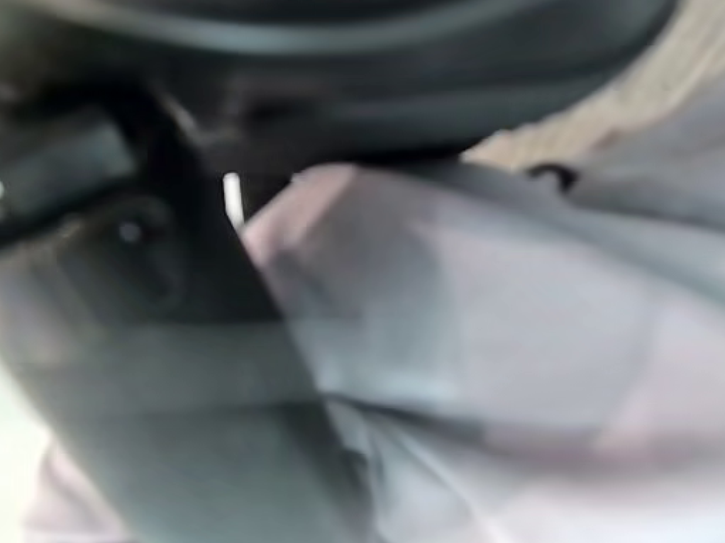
How far into the scene is the surface at (x=175, y=340), counting from the camera? I need it in metres. A rough figure will do. Just the number.

0.07

Need to know the nearer one: the surface at (x=91, y=139) or the surface at (x=623, y=311).

surface at (x=91, y=139)

How far off is the surface at (x=690, y=291) from whoever took this picture? I need it in metres. A rough figure will do. Just the number.

0.09

